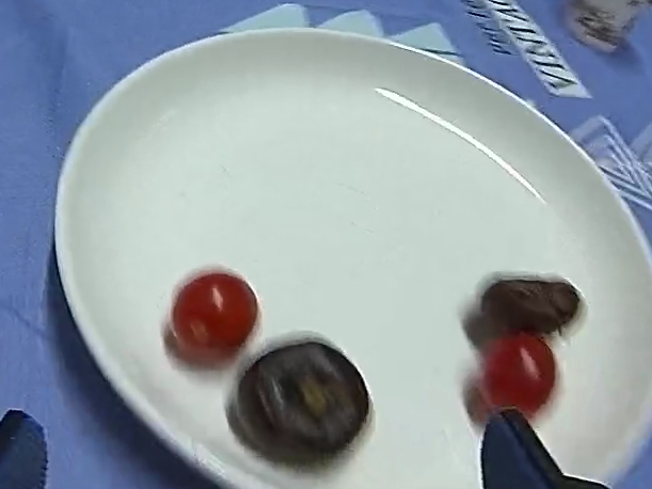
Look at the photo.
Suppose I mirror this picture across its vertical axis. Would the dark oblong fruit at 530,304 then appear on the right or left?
left

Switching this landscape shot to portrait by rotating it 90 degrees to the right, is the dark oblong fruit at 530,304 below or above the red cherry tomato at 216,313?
below

